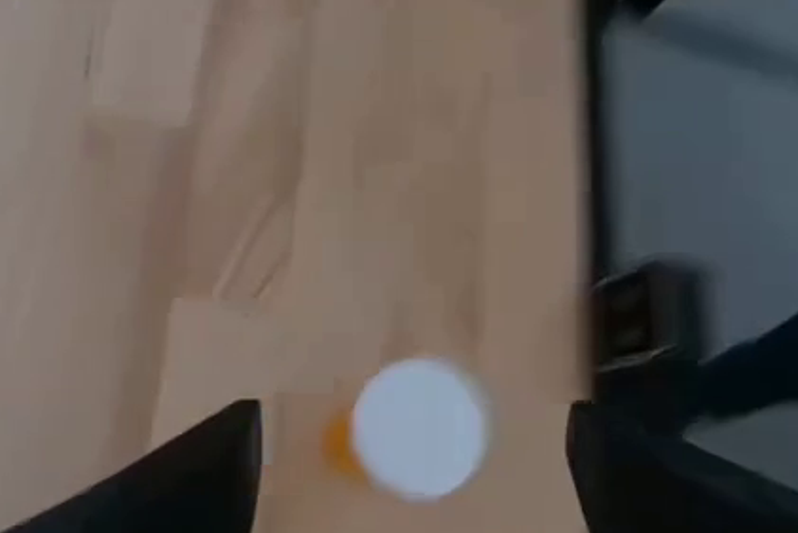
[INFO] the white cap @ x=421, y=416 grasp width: 4.6 cm
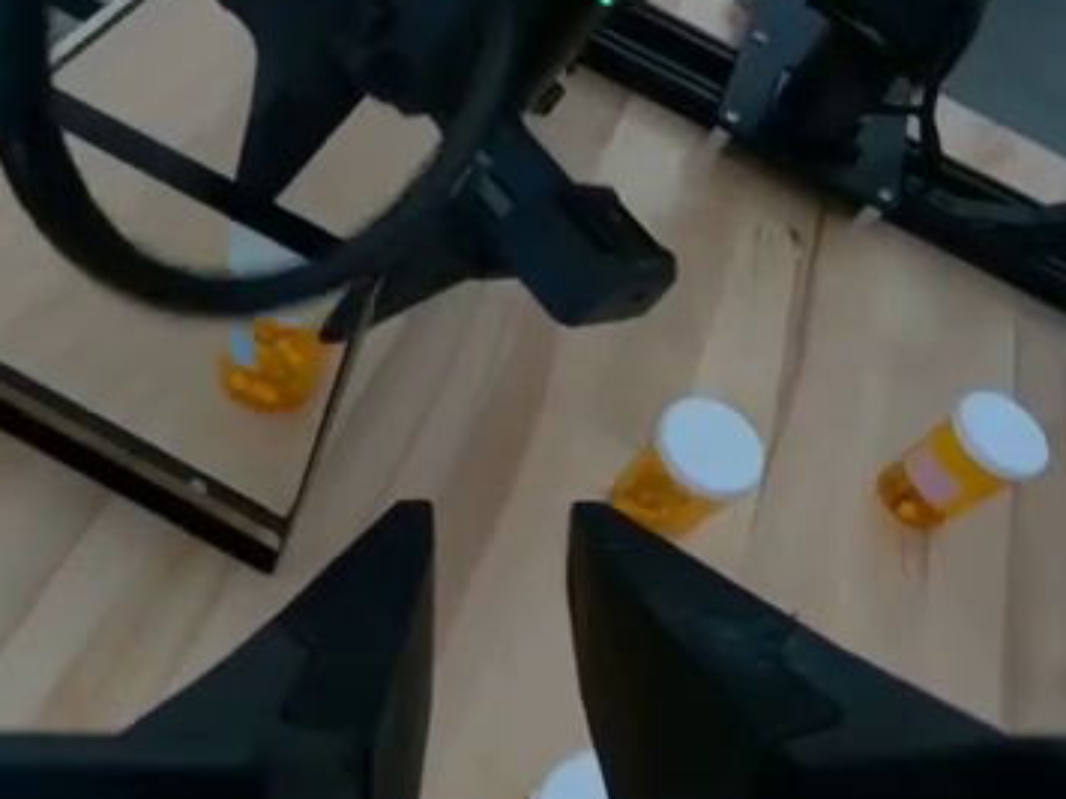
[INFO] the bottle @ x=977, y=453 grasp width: 3.8 cm
